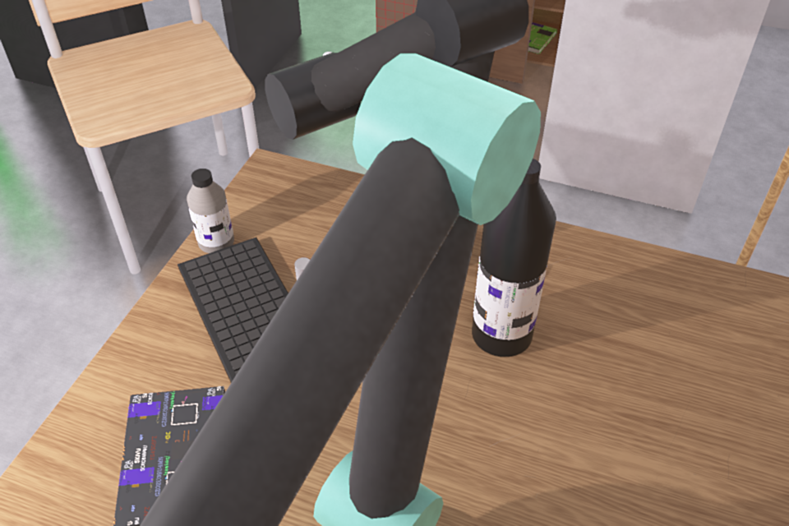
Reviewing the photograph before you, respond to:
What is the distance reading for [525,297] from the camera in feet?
3.408

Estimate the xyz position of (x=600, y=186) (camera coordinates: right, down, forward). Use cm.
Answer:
(61.5, -23.0, 239.2)

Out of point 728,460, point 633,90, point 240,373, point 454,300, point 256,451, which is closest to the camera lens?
point 256,451

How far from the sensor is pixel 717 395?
3.557 feet

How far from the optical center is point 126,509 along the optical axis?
933 mm

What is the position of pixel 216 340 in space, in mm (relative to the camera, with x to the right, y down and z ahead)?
(-251, 110, 1131)

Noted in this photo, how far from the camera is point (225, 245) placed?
4.154 ft

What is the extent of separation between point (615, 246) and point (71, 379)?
135.2 centimetres

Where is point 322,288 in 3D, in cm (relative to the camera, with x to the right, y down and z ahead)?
(-4.5, 1.6, 50.6)

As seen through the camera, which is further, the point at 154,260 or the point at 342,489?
the point at 154,260

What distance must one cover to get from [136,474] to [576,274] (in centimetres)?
69.5

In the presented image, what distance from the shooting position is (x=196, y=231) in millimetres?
1244

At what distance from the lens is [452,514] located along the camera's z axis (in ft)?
3.170

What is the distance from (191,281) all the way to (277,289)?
0.134 meters

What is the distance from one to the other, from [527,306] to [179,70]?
1.341 metres

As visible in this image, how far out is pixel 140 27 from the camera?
253.3 centimetres

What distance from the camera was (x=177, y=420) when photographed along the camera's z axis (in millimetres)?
1016

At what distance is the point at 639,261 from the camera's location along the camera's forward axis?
1.257 metres

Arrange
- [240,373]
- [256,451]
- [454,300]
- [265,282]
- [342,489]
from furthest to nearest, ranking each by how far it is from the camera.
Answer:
[265,282] > [342,489] > [454,300] > [240,373] > [256,451]

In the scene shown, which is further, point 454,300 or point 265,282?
point 265,282

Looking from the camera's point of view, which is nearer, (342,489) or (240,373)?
(240,373)

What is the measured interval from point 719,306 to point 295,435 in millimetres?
899

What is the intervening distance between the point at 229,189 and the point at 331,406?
939 mm
